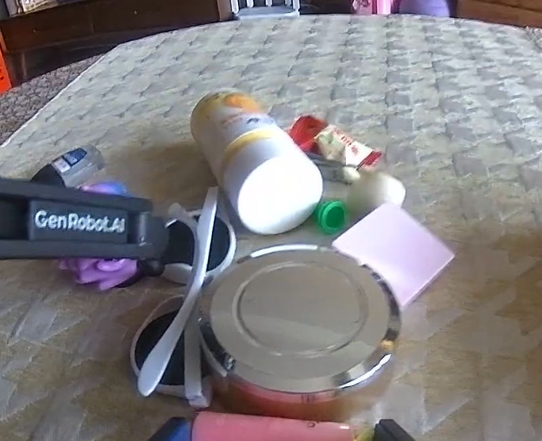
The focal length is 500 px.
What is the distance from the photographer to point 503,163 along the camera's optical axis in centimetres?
29.9

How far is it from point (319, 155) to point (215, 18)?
1.67 metres

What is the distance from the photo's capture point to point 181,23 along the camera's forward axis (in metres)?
1.81

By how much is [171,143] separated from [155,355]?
0.681 feet

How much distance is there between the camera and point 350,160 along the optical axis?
0.30m

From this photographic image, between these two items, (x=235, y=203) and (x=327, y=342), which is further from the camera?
(x=235, y=203)

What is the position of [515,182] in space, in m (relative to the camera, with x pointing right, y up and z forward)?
(0.150, 0.029, 0.281)

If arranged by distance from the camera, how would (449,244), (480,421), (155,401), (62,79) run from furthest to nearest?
(62,79) → (449,244) → (155,401) → (480,421)

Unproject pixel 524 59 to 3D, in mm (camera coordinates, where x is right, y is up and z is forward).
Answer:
(265, 185, 466)

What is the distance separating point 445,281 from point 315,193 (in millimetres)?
77

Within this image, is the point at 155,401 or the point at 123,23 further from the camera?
the point at 123,23

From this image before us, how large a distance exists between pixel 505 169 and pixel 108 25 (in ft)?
6.47

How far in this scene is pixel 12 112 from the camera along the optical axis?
19.29 inches

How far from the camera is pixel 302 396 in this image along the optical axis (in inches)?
6.02

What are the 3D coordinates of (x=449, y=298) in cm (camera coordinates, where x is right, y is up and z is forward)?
(8.0, -3.3, 21.1)

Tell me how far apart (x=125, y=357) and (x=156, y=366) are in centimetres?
3.2

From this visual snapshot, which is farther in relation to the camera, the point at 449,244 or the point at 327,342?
the point at 449,244

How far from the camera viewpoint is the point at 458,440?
15.6 cm

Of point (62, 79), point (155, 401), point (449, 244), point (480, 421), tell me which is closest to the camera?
point (480, 421)

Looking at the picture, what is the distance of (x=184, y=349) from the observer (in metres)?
0.19

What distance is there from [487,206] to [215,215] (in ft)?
0.49

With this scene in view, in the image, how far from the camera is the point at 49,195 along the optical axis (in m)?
0.12

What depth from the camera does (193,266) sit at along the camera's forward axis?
21.1 centimetres
